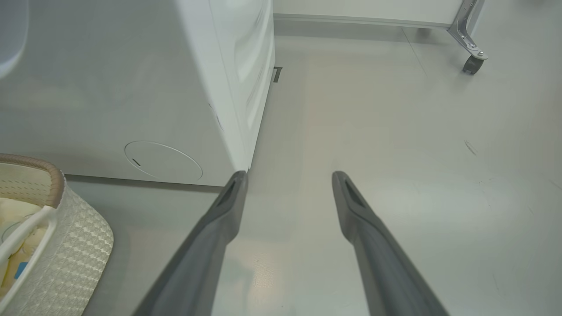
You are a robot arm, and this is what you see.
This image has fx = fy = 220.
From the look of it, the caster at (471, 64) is 60.2 cm from the camera.
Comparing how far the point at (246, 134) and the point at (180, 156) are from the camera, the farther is the point at (246, 134).
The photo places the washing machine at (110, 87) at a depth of 21.8 cm.
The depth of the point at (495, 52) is 71.4 cm.
